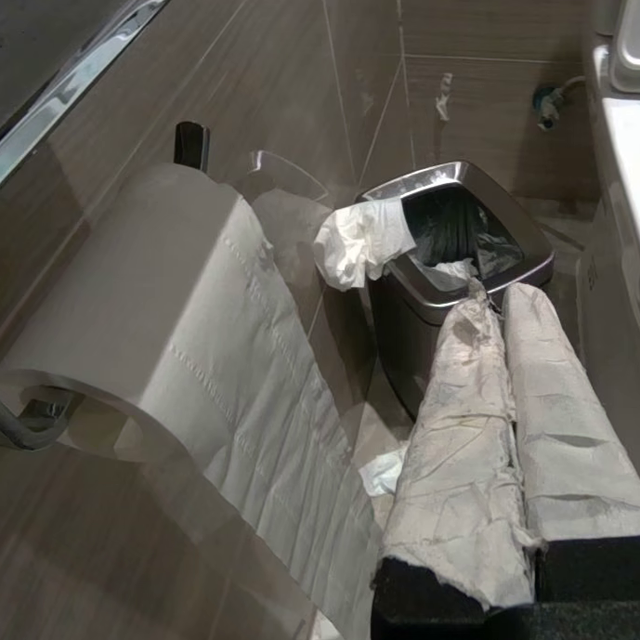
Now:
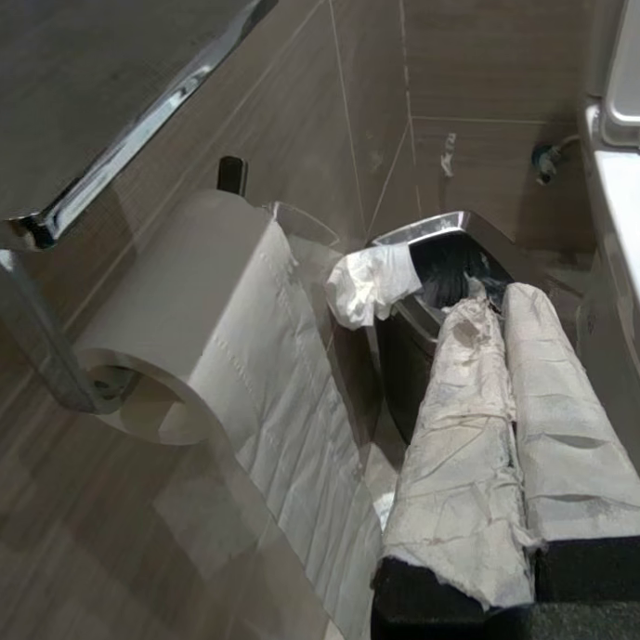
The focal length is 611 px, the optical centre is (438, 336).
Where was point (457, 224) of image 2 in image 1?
[453, 176]
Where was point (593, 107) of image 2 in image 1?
[601, 47]
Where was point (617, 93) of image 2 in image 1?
[629, 33]
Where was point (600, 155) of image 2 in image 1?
[608, 102]
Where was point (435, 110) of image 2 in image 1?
[429, 46]
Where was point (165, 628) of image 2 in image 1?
[147, 621]
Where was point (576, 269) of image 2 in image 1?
[577, 219]
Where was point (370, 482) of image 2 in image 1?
[361, 447]
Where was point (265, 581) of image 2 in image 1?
[254, 555]
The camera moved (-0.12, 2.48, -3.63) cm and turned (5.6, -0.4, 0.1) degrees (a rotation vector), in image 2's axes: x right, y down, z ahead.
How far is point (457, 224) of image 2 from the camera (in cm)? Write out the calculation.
In image 1: (453, 176)
Lens distortion: small
Corrected for the turn = (453, 176) rotated by (-5.6, 0.4, -0.1) degrees = (457, 238)
Parallax in y = 238 - 224 = 14 px
Pixels from centre = 238 - 336 = -98 px
Depth = (focal length * move down - pixels from centre * move ahead) / parallax = (611 * 2.48 - (-98) * (-3.63)) / 14 = (1515.28 - 355.74) / 14 = 1159.54 / 14 = 82.8 cm
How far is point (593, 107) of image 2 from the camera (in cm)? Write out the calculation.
In image 1: (601, 47)
Lens distortion: small
Corrected for the turn = (601, 47) rotated by (-5.6, 0.4, -0.1) degrees = (599, 116)
Parallax in y = 116 - 107 = 9 px, too small to triangulate
Depth ~ 70.9 cm
